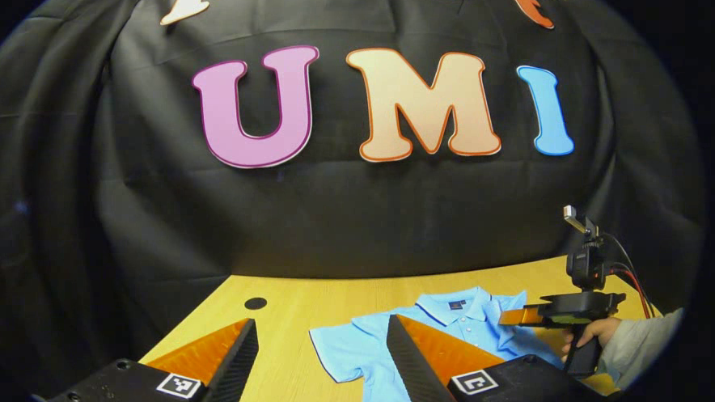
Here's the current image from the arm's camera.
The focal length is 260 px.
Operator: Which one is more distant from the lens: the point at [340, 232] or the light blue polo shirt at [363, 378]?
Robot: point at [340, 232]
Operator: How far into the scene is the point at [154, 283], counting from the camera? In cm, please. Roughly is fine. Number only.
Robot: 54
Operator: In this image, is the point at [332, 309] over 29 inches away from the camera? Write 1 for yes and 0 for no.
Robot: 0
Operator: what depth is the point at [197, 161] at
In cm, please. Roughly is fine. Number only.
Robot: 53
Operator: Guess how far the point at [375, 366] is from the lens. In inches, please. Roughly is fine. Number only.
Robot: 13
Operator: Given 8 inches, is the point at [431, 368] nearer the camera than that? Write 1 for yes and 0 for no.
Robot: 1
